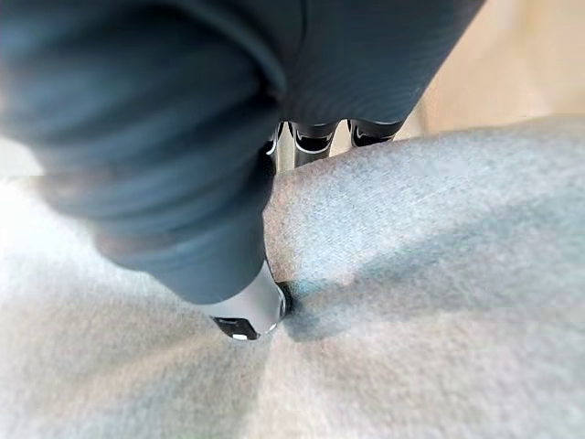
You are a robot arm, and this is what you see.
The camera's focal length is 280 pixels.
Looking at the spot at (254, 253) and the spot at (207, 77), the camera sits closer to the spot at (207, 77).
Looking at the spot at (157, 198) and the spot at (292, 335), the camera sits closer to the spot at (157, 198).
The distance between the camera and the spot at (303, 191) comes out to 101 mm.
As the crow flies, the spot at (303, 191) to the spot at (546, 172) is 90 mm.
